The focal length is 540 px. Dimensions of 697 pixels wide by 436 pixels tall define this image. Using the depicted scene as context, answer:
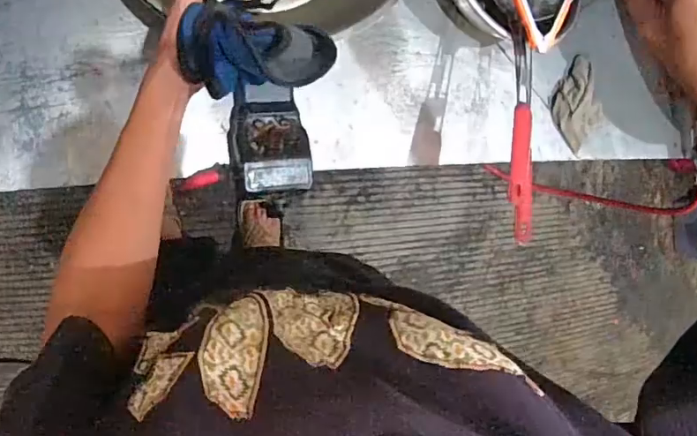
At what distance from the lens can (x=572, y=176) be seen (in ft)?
5.353

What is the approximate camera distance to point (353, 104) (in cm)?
81.1

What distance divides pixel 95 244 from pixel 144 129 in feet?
0.330

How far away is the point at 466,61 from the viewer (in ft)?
2.857

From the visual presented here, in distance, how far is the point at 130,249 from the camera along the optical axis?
0.381 meters

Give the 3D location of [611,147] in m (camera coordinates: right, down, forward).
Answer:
(0.532, -0.133, 0.980)

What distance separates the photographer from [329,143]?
802mm

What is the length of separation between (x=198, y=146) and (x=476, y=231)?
1005 mm

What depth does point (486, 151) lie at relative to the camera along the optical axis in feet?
2.971

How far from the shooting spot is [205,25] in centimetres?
40.0

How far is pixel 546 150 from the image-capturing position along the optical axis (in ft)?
3.029

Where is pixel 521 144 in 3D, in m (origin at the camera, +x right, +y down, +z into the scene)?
(0.251, -0.101, 0.742)

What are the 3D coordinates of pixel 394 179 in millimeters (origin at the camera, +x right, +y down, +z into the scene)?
(128, -103, 1492)

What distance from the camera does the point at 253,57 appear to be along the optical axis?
1.345ft
